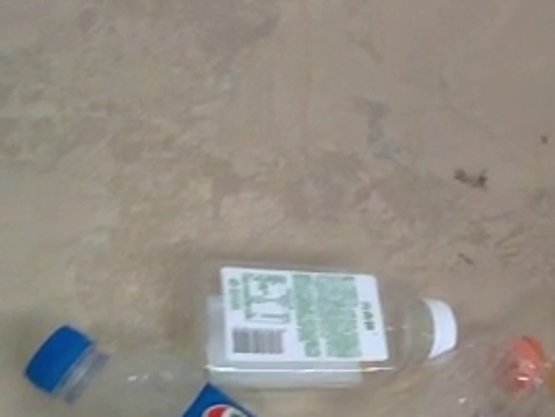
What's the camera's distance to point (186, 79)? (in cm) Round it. 55
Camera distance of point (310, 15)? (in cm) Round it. 63
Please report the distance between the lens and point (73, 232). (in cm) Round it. 47
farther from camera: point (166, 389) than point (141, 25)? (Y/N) N
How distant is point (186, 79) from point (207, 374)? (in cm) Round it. 21
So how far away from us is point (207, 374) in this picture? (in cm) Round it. 44
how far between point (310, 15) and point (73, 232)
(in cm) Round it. 27
